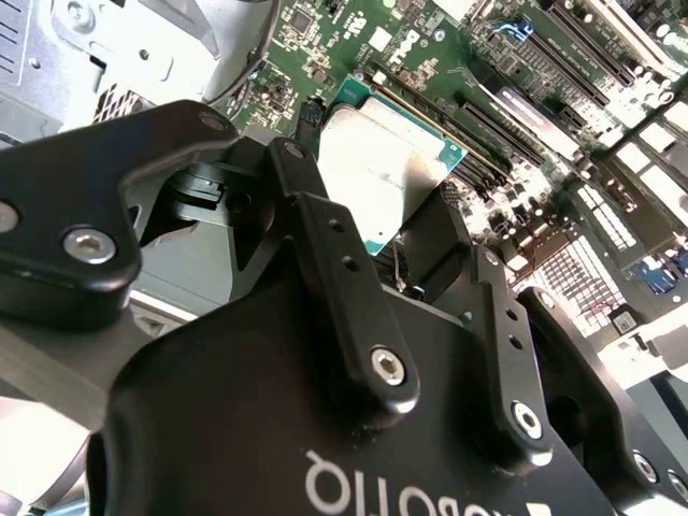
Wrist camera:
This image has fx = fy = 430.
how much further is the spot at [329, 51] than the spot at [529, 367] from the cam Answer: Looks like 0.218 m.
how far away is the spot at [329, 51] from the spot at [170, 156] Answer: roughly 0.255 m
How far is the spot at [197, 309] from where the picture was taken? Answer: It's about 0.287 m away.
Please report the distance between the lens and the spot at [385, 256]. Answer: The depth is 0.429 m.
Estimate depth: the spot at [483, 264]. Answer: Roughly 0.123 m from the viewpoint.
